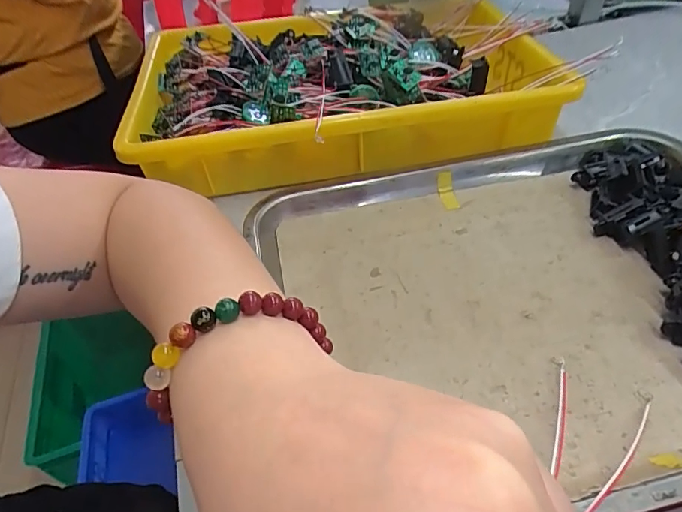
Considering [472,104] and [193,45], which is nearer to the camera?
[472,104]

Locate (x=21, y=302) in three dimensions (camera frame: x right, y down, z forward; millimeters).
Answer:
(-155, 23, 226)

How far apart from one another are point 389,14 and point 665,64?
1.057ft

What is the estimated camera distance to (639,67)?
503 millimetres

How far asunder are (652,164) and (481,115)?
5.19 inches

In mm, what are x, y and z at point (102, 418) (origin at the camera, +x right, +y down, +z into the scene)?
(-370, 253, 723)

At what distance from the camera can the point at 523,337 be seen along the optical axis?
0.887ft

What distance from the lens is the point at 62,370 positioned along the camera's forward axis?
0.991m

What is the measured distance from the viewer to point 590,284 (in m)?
0.295

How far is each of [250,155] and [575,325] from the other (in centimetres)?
25.4

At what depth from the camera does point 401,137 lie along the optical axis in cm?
37.0

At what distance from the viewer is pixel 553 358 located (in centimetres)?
25.9

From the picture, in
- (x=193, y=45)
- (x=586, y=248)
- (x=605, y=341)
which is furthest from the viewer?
(x=193, y=45)

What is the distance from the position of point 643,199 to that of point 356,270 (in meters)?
0.203

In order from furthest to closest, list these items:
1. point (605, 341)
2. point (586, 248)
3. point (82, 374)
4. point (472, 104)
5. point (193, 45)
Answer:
point (82, 374) > point (193, 45) > point (472, 104) > point (586, 248) > point (605, 341)

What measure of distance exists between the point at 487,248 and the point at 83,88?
2.609 feet

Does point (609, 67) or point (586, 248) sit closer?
point (586, 248)

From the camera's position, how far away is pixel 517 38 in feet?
1.426

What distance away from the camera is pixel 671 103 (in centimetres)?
45.4

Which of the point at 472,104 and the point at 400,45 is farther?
the point at 400,45

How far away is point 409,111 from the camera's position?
1.160 ft

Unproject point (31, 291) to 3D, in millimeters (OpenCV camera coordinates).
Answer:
(-148, 17, 224)

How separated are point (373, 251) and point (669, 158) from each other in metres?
0.233
